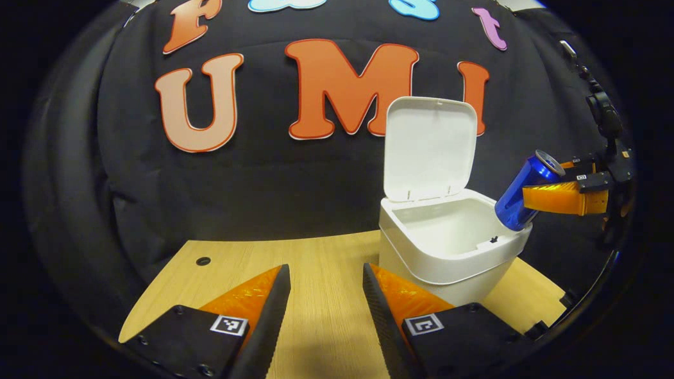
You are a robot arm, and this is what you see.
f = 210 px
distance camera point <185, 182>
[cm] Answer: Measured from the camera, point <185, 182> is 51.3 centimeters away.
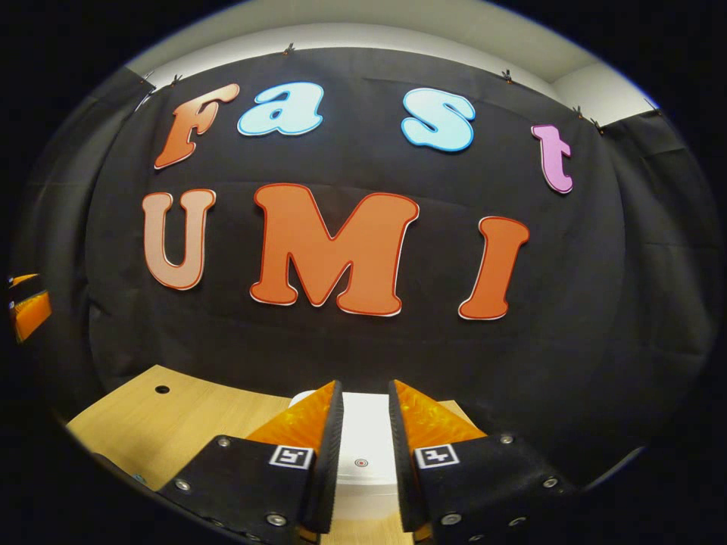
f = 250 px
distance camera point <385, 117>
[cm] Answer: Measured from the camera, point <385, 117> is 42.3 centimeters away.
